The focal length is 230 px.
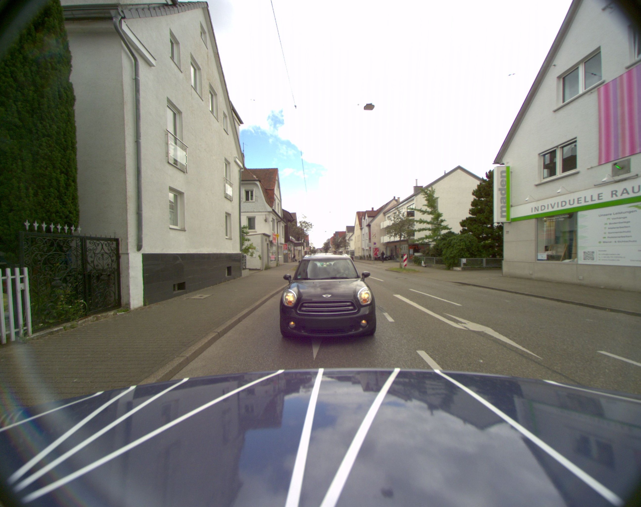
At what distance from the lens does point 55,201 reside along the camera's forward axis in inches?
176

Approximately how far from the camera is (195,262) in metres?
8.95

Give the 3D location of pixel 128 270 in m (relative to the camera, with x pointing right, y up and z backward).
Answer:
(-4.98, -0.38, -5.81)

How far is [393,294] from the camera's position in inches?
359

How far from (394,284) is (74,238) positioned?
39.2 feet

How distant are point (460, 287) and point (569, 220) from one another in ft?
19.6

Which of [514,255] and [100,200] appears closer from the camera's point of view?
[100,200]

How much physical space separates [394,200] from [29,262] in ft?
152

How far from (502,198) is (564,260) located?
4.09 metres

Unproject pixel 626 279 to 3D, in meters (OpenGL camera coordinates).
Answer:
(10.65, -0.82, -7.86)

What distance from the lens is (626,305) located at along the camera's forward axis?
21.6 feet

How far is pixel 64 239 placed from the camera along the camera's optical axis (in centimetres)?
463

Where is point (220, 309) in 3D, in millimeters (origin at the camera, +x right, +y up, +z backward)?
(-3007, -1584, -6683)

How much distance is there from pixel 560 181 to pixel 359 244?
46.5 metres

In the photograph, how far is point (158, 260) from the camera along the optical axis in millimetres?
6878

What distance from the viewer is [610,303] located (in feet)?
22.7

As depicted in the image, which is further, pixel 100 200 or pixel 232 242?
pixel 232 242

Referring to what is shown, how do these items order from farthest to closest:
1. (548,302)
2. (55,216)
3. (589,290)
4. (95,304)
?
(589,290) > (548,302) > (95,304) > (55,216)

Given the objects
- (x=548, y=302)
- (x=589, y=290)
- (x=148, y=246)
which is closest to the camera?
(x=148, y=246)

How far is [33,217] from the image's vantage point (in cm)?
423

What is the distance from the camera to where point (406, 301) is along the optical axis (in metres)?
7.84

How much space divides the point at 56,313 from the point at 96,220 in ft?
8.15
